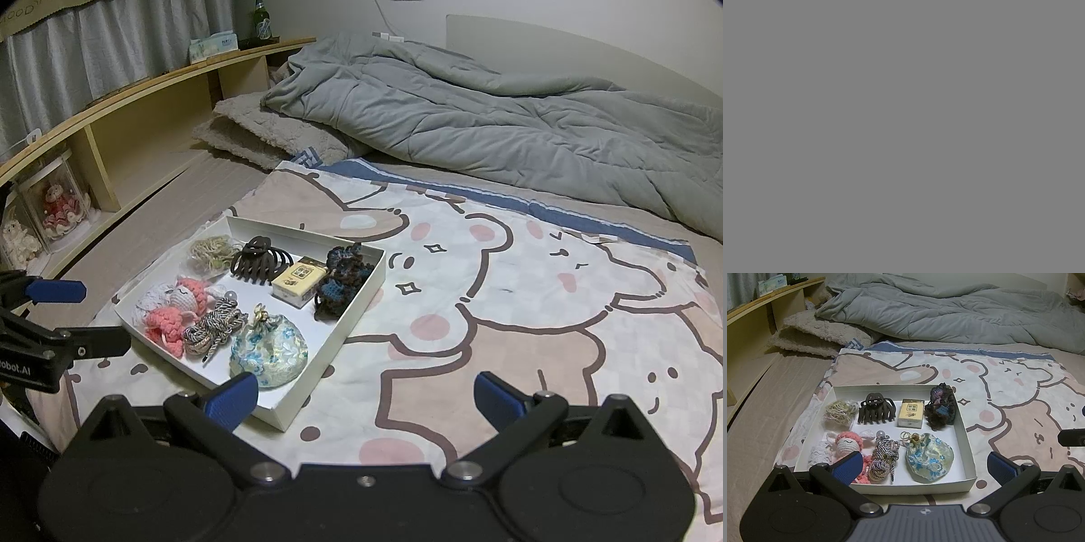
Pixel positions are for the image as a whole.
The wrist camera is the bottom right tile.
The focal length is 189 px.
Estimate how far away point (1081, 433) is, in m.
0.139
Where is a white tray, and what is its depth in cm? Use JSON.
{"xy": [963, 435], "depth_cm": 37.1}
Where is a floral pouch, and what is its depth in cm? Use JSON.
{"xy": [928, 458], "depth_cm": 32.8}
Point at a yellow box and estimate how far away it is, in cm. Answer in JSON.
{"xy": [911, 413], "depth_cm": 42.2}
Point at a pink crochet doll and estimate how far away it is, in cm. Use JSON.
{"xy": [848, 445], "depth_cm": 31.8}
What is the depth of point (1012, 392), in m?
0.553
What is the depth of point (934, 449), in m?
0.347
